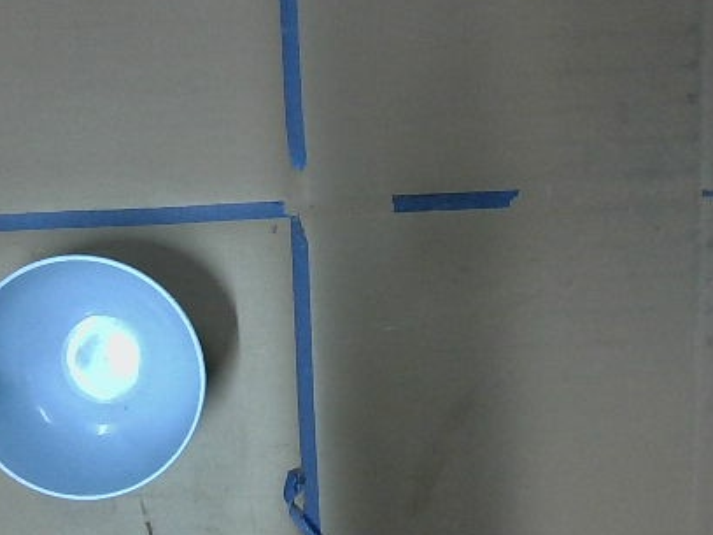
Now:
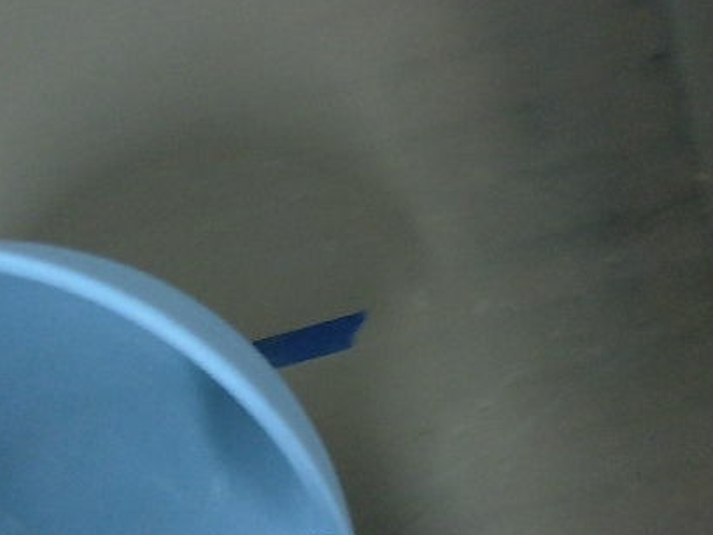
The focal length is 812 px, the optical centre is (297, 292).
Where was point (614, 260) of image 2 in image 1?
[648, 193]
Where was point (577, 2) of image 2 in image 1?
[659, 61]
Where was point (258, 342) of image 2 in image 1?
[461, 195]
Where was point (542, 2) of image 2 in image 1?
[641, 57]
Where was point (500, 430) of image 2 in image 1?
[571, 267]
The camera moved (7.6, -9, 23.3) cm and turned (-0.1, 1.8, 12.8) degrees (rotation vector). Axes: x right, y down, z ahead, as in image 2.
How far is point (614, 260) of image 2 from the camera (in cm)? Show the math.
Same point in image 1: (648, 193)
Lens distortion: small
With the camera's turn undone = (648, 193) rotated by (0.1, -1.8, -12.8) degrees = (588, 121)
Shift in y = 121 − 260 = -139 px
Pixels from centre = 121 − 292 = -171 px
Depth = (focal length × move down − pixels from centre × move ahead) / shift = (812 × (-9) − (-171) × 23.3) / (-139) = (-7308 − (-3984.3)) / (-139) = -3323.7 / (-139) = 23.9 cm
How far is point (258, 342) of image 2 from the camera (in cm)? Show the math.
Same point in image 1: (461, 195)
Lens distortion: small
With the camera's turn undone = (461, 195) rotated by (0.1, -1.8, -12.8) degrees = (409, 163)
Shift in y = 163 − 342 = -179 px
Pixels from centre = 163 − 292 = -129 px
Depth = (focal length × move down − pixels from centre × move ahead) / shift = (812 × (-9) − (-129) × 23.3) / (-179) = (-7308 − (-3005.7)) / (-179) = -4302.3 / (-179) = 24.0 cm
